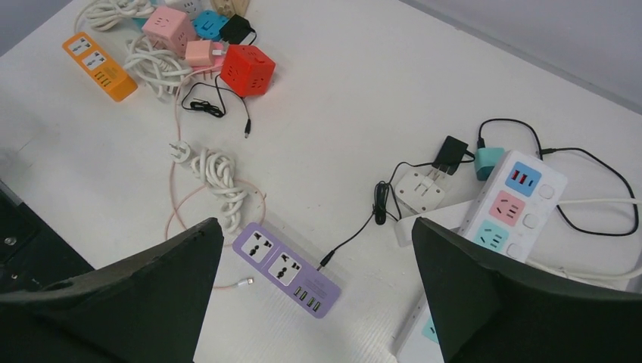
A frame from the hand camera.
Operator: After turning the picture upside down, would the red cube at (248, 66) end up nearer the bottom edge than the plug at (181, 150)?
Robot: yes
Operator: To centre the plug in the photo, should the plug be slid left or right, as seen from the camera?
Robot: right
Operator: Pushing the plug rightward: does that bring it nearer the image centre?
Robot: yes
